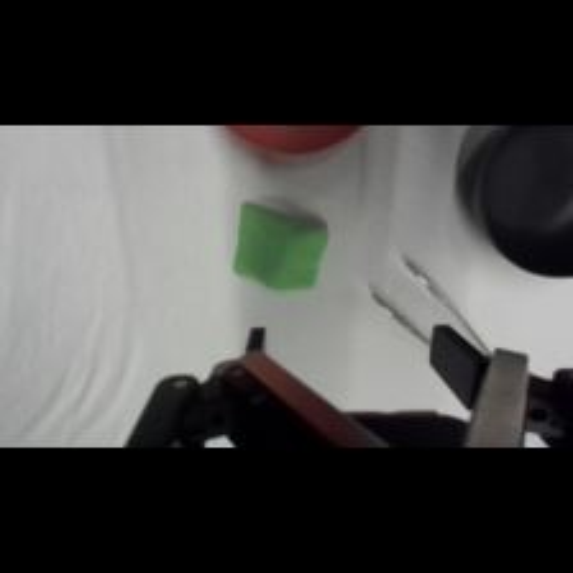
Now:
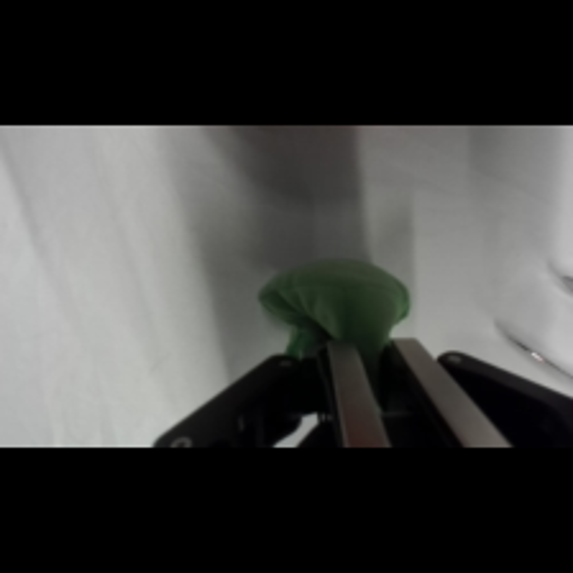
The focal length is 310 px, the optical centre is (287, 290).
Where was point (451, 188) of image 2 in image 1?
[350, 202]
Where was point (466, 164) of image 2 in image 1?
[360, 190]
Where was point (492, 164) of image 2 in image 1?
[374, 193]
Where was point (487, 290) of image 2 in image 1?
[366, 265]
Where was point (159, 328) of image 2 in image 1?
[173, 253]
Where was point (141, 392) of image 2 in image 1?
[156, 291]
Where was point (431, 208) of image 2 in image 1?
[337, 211]
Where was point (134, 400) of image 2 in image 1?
[151, 294]
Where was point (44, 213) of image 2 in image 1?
[121, 175]
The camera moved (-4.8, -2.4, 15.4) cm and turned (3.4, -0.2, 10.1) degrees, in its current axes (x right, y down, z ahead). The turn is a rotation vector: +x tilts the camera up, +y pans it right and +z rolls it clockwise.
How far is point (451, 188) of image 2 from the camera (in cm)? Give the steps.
Match in image 1: (350, 202)
Lens distortion: small
With the camera's turn undone = (350, 202) rotated by (-3.4, 0.2, -10.1) degrees = (336, 212)
Shift in x = 336 − 451 = -115 px
Pixels from centre = 336 − 287 = 49 px
Depth = (focal length × move right − pixels from centre × move ahead) ÷ shift = (310 × (-4.8) − 49 × 15.4) ÷ (-115) = (-1488 − 754.6) ÷ (-115) = -2242.6 ÷ (-115) = 19.5 cm
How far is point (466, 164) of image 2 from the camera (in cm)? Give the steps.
Match in image 1: (360, 190)
Lens distortion: small
With the camera's turn undone = (360, 190) rotated by (-3.4, 0.2, -10.1) degrees = (343, 199)
Shift in x = 343 − 466 = -123 px
Pixels from centre = 343 − 287 = 56 px
Depth = (focal length × move right − pixels from centre × move ahead) ÷ shift = (310 × (-4.8) − 56 × 15.4) ÷ (-123) = (-1488 − 862.4) ÷ (-123) = -2350.4 ÷ (-123) = 19.1 cm
